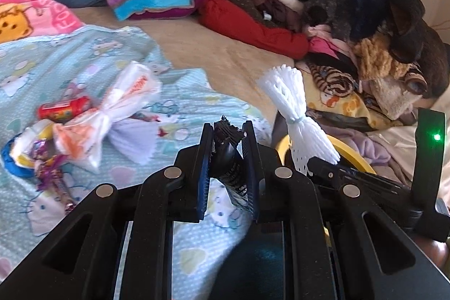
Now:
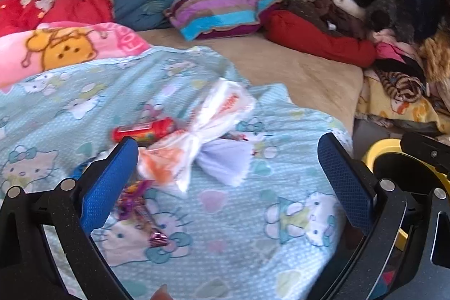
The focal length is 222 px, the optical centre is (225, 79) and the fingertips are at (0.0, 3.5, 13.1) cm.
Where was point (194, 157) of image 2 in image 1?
[104, 134]
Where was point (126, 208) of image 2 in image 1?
[44, 179]
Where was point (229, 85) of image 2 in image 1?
[139, 67]
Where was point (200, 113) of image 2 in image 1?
[111, 93]
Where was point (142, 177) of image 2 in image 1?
[59, 151]
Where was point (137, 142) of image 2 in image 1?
[57, 118]
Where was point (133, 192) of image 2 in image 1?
[51, 165]
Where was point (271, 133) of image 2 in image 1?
[184, 116]
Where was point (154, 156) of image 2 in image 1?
[69, 132]
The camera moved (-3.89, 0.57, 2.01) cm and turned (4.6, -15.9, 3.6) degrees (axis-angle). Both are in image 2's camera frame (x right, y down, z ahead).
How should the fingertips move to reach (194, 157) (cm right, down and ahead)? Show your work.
Match in image 1: (104, 134)
Lens distortion: too large to triangulate
Depth by eye ≈ 24.9 cm
Right of the camera ≈ -3.6 cm
Down from the camera ≈ 9.2 cm
From the fingertips = (right, down, depth) − fingertips = (-3.6, 9.2, 24.9) − (0.0, 3.5, 13.1) = (-3.6, 5.7, 11.8) cm
Between the fingers? no
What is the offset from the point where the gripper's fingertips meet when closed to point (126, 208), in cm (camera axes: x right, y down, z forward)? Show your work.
Match in image 1: (44, 179)
Lens distortion: too large to triangulate
Depth by eye ≈ 19.3 cm
Right of the camera ≈ -10.7 cm
Down from the camera ≈ 14.0 cm
From the fingertips = (right, down, depth) − fingertips = (-10.7, 14.0, 19.3) − (0.0, 3.5, 13.1) = (-10.7, 10.5, 6.2) cm
Between the fingers? no
